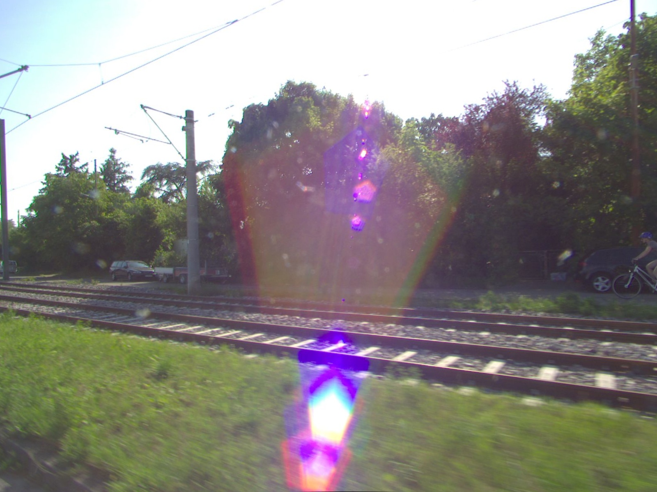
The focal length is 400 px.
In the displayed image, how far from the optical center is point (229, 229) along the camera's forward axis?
23.8 m

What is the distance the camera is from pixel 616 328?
297 inches

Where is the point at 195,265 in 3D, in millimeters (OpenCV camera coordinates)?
(-5462, 769, 16827)

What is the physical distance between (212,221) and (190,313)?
13328 mm

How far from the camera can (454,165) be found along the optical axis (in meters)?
17.2

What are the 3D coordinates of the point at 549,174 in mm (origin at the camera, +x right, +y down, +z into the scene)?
(9174, -2876, 16417)

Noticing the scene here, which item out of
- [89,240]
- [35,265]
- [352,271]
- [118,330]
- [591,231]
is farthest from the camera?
[35,265]

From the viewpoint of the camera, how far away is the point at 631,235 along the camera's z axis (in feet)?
51.2

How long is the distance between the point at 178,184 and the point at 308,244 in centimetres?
4484

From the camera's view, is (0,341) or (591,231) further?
(591,231)

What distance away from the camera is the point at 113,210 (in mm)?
49984

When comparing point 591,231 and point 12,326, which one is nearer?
point 12,326

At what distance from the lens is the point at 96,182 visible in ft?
152

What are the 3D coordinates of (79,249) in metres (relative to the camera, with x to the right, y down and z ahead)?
(-24.35, 0.40, 40.50)

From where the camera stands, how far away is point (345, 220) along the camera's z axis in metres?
19.5

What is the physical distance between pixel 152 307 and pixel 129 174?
75.1 meters

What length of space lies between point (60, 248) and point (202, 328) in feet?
130

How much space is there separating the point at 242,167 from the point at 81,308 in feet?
42.1

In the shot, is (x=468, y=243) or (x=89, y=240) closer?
(x=468, y=243)

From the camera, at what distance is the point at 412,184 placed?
726 inches

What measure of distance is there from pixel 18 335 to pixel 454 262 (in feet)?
49.5

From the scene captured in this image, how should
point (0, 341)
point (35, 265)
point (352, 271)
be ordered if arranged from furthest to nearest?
point (35, 265) > point (352, 271) > point (0, 341)

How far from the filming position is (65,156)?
8046 cm
